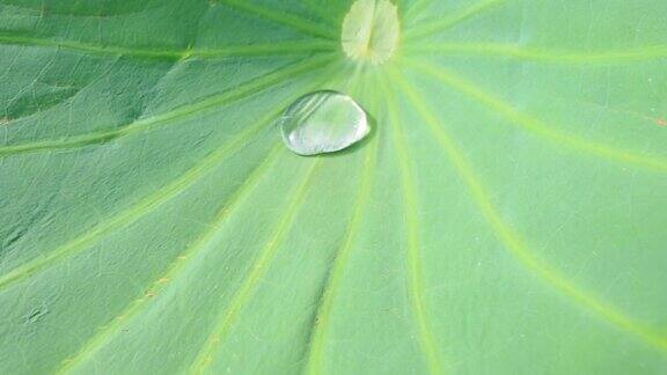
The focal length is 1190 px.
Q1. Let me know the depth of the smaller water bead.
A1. Depth: 30.0 cm.

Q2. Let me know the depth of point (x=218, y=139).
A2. Depth: 29.7 cm.

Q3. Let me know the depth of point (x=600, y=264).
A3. Depth: 28.0 cm.

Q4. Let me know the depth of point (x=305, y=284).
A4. Depth: 29.3 cm.

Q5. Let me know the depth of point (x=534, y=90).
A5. Depth: 28.7 cm.

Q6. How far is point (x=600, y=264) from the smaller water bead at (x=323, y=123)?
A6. About 7.6 cm, straight-line.

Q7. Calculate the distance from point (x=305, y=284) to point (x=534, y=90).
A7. Estimated: 7.3 cm.

